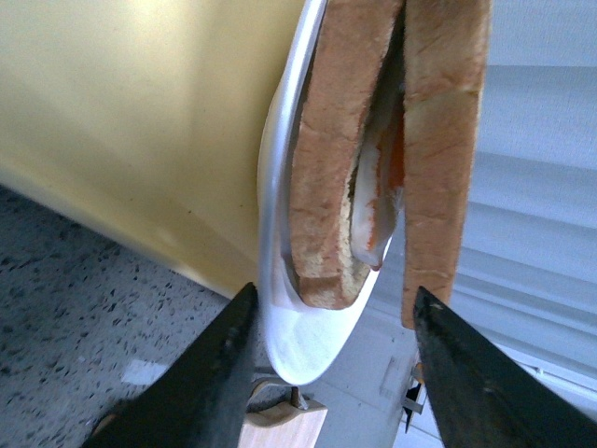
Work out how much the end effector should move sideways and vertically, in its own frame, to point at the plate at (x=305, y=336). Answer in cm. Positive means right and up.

(-0.7, -5.1)

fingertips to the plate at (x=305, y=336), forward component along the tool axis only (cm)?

3.5

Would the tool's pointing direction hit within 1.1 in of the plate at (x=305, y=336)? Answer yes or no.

No

